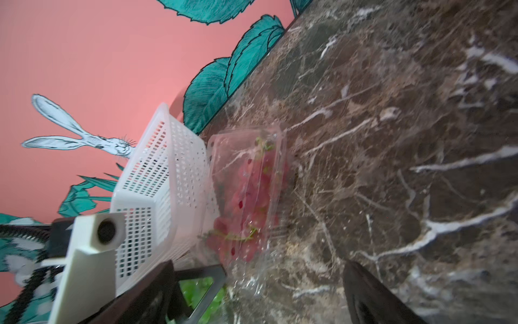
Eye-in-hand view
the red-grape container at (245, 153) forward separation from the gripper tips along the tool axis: 0.226 m.
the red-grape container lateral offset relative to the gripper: Left: 0.021 m.
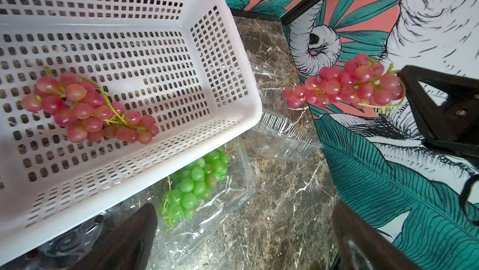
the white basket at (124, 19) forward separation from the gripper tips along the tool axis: 0.272 m.
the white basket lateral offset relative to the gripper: Left: 0.198 m.
